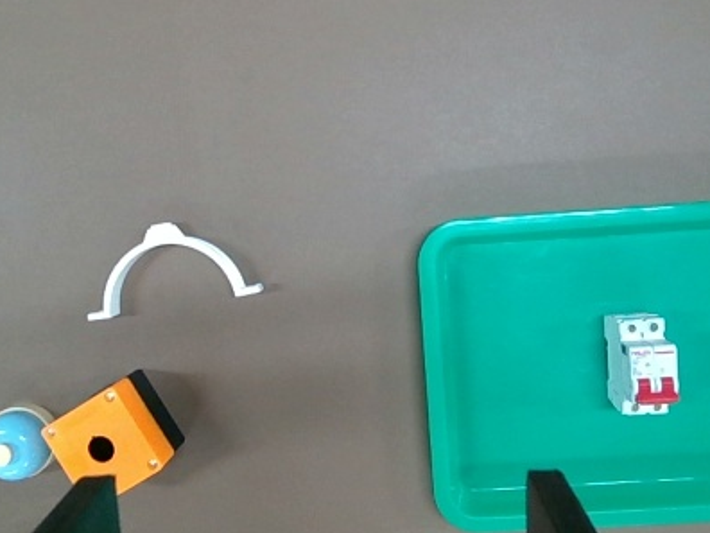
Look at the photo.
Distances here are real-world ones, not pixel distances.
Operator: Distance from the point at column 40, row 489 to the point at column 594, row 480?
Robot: Just about 49.2 centimetres.
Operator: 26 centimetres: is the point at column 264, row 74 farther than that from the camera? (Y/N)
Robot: Y
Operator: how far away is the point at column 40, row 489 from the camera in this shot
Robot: That's 63.7 centimetres.
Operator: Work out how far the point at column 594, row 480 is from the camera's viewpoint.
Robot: 60.3 centimetres, roughly.
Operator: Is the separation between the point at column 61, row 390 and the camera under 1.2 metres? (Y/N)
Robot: Y
